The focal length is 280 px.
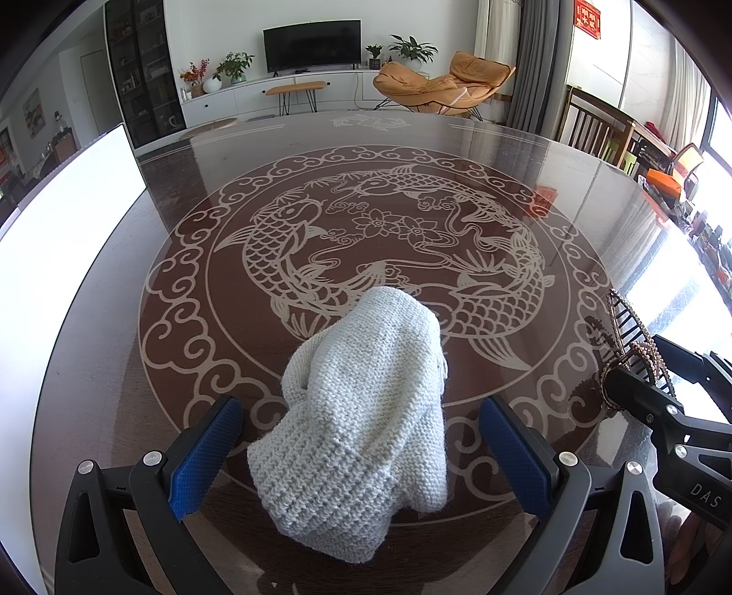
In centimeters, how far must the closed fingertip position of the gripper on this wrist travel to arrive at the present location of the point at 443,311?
5.9

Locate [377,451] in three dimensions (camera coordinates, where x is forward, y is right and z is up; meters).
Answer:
(0.063, 0.005, -0.033)

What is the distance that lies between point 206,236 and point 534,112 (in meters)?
2.622

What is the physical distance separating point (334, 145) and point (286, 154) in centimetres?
5.5

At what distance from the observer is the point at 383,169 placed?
0.236 metres

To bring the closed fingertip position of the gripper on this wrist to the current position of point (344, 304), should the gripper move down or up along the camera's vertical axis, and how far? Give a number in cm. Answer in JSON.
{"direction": "up", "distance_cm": 4.2}

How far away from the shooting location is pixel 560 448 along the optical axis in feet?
0.316

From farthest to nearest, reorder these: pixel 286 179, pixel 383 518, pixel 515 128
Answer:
pixel 515 128 > pixel 286 179 > pixel 383 518

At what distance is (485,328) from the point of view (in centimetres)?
13.5

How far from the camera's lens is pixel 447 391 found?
0.117 metres

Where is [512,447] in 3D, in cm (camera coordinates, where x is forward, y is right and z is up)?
(7.6, 5.1, -4.3)

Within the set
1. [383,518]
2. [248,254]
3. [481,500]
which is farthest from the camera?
[248,254]

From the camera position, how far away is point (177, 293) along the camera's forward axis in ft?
0.497

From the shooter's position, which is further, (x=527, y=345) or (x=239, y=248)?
(x=239, y=248)

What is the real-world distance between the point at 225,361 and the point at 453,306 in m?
0.120

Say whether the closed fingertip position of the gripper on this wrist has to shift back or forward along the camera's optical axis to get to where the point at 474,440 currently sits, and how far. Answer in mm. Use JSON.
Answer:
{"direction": "back", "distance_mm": 27}

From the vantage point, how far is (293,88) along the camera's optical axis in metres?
1.705

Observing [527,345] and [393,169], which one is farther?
[393,169]

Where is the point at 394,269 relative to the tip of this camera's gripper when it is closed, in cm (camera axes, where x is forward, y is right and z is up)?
(2.9, 2.1, 6.2)

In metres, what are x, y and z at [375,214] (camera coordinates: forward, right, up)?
(0.191, 0.012, 0.073)

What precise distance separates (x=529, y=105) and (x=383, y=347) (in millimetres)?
2671

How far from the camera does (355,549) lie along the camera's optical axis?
0.199ft

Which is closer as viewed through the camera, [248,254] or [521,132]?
[248,254]

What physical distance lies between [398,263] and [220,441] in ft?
0.426

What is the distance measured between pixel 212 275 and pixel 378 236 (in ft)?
0.360

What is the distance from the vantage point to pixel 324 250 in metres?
0.169

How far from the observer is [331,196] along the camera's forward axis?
0.207 metres
